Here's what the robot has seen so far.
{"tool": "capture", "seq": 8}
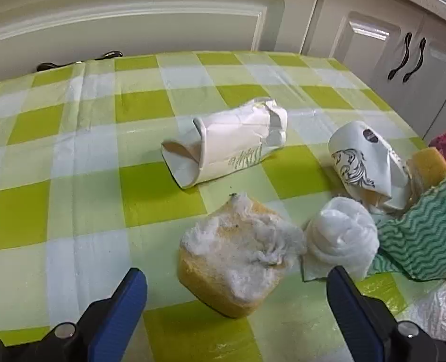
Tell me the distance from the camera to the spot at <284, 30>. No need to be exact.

430 mm

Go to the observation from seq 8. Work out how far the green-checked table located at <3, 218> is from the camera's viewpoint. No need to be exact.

172 mm

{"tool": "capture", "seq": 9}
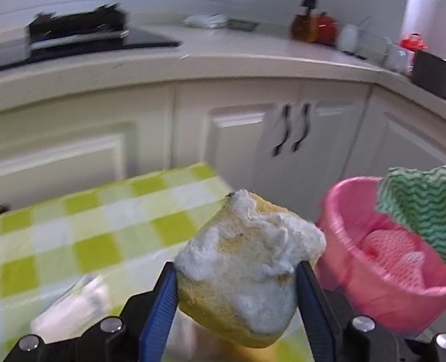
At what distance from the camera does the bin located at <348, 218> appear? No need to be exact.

464 mm

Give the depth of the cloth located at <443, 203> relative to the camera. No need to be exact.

171 mm

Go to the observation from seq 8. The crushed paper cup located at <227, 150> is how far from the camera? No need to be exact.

202 mm

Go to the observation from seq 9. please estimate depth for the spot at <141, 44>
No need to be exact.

425 mm

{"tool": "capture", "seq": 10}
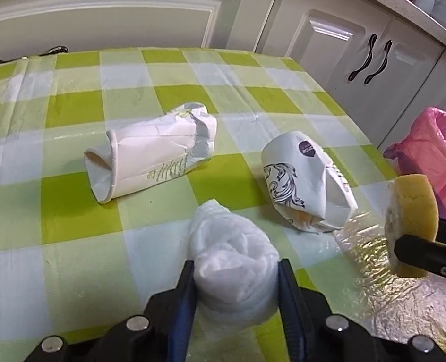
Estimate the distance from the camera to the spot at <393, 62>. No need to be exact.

600 mm

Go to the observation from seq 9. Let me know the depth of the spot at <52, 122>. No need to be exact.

368 mm

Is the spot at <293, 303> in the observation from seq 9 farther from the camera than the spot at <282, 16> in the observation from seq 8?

no

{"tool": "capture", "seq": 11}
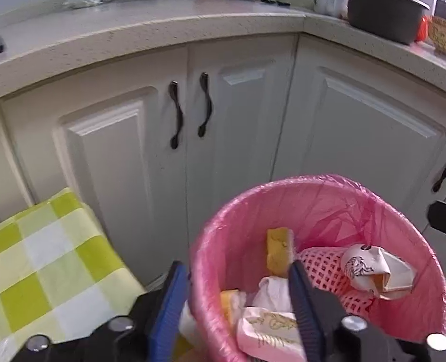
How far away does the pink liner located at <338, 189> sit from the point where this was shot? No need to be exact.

302 mm

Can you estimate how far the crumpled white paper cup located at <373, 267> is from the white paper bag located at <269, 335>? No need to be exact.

119 mm

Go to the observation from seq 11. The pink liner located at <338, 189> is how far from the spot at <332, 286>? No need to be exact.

108 mm

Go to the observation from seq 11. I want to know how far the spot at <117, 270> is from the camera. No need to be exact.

286 mm

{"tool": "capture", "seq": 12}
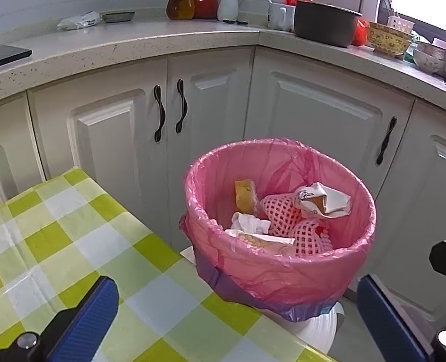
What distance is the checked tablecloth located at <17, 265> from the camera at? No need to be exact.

289 mm

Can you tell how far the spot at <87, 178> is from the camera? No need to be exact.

451 mm

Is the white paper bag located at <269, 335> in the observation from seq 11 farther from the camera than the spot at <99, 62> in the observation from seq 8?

no

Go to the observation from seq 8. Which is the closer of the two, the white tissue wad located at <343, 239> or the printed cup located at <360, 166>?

the white tissue wad

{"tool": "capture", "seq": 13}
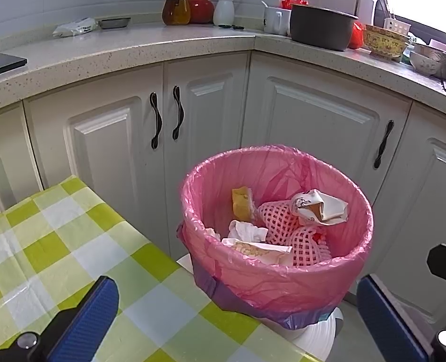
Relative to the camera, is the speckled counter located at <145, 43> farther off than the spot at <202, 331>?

yes

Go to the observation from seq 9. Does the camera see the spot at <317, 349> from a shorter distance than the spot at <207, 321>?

yes

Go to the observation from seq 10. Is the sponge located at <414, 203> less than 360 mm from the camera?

yes

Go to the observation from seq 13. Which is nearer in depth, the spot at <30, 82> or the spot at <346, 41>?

the spot at <30, 82>

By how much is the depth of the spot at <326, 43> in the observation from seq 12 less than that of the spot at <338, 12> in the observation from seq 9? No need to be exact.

314 mm

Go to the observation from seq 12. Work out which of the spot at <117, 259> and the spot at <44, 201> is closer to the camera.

the spot at <117, 259>

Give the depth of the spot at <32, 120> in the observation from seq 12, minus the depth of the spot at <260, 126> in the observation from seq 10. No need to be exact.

96 mm

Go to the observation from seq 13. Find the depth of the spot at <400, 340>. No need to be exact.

69 mm

